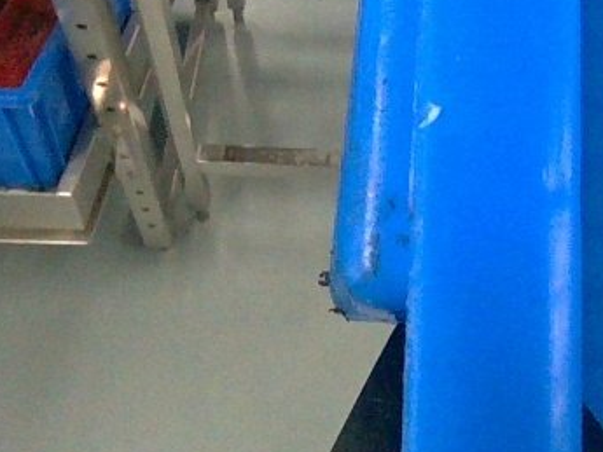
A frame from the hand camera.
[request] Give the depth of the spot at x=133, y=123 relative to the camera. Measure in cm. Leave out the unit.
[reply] 102.7
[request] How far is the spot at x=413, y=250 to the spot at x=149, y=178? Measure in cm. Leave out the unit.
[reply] 108.9
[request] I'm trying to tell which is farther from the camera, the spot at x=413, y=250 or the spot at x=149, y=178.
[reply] spot at x=149, y=178
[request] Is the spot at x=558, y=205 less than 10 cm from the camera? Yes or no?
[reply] Yes
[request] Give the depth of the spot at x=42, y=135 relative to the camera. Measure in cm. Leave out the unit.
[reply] 92.9
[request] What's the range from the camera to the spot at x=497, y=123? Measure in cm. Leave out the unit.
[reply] 6.5
